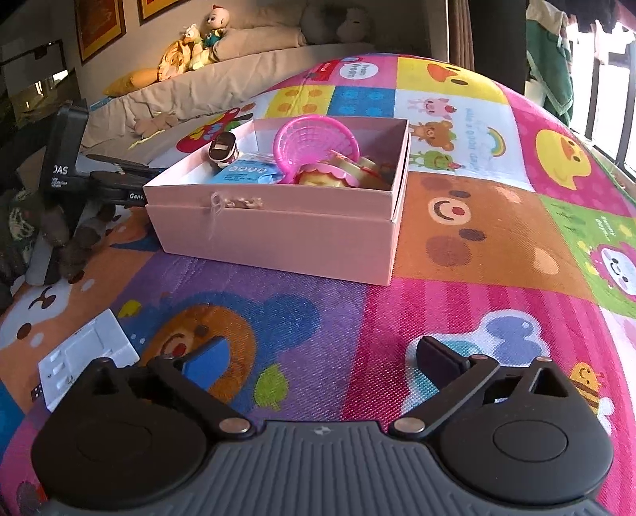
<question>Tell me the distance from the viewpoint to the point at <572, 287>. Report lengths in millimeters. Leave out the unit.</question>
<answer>178</answer>
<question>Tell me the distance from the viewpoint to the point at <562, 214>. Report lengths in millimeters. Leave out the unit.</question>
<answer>265</answer>
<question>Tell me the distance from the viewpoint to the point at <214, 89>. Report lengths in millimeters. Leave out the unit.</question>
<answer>1208</answer>
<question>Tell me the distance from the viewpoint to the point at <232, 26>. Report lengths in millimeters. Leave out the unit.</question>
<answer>1080</answer>
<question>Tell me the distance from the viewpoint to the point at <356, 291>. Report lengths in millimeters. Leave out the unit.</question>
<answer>196</answer>
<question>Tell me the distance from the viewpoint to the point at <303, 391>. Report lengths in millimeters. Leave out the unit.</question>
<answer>144</answer>
